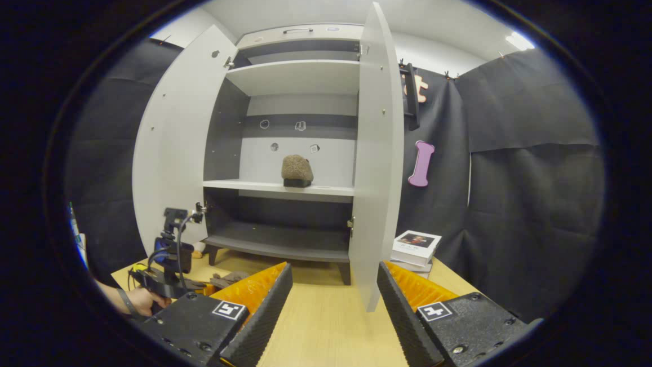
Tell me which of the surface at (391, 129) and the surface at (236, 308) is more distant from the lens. My answer is the surface at (391, 129).
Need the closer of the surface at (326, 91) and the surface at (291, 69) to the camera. the surface at (291, 69)
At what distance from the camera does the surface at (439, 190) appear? I'd estimate 90.2 centimetres.
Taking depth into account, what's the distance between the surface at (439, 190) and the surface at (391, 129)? I get 91.9 centimetres.
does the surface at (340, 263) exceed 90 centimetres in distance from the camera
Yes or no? No
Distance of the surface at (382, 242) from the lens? Maybe 20.1 centimetres.
